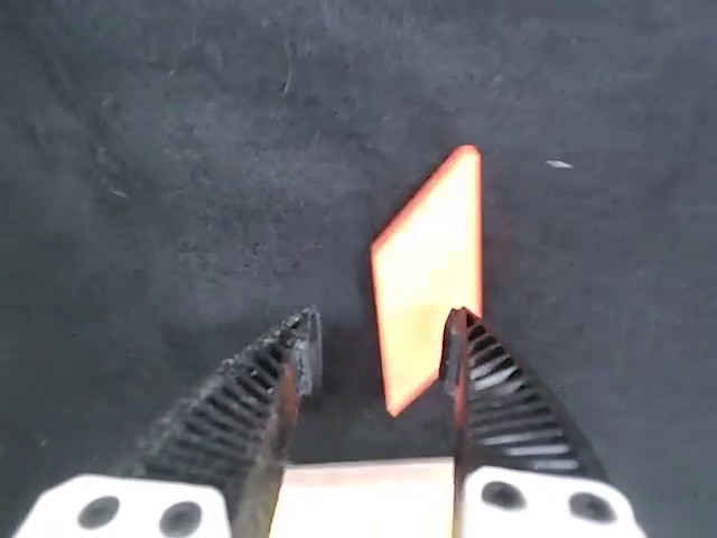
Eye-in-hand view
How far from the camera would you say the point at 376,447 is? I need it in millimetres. 165mm
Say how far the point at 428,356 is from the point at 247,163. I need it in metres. 0.08m
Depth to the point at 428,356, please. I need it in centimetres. 15cm
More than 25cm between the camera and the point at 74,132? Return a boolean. false
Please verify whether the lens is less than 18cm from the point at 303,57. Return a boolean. true
